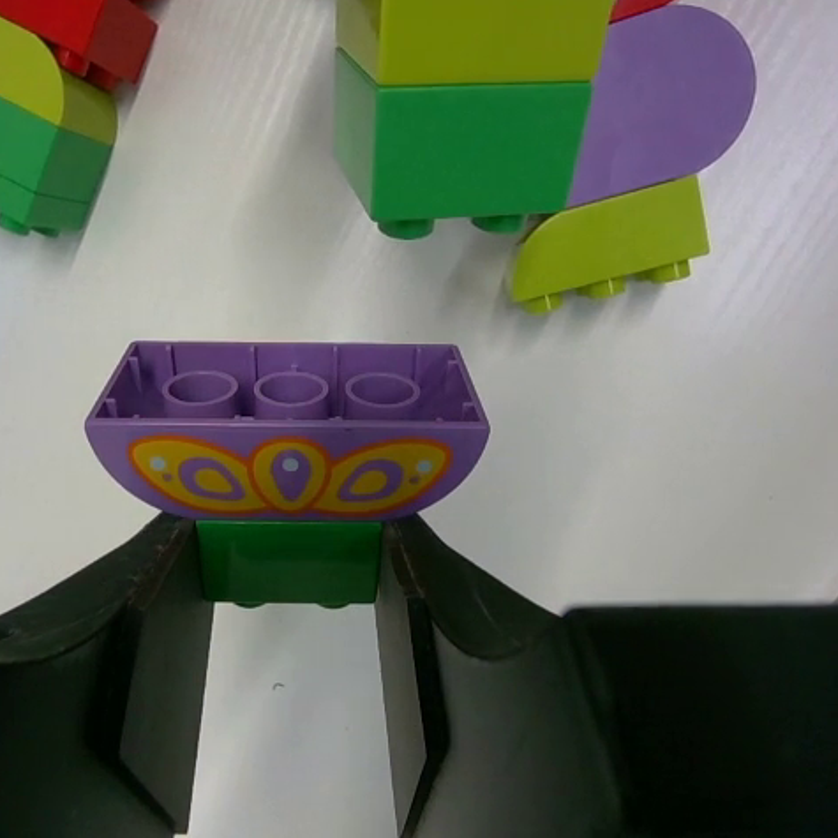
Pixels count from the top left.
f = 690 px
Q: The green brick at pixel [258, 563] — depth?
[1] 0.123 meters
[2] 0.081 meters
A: 1
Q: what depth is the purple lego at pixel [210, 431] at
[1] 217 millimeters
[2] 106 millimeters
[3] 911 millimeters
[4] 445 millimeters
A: 2
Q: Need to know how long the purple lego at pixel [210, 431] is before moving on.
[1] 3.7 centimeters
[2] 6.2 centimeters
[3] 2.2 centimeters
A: 2
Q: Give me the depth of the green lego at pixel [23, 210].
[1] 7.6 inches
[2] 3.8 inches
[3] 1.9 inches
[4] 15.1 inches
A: 1
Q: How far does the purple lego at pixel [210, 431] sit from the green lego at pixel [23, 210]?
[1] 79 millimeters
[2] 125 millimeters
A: 2
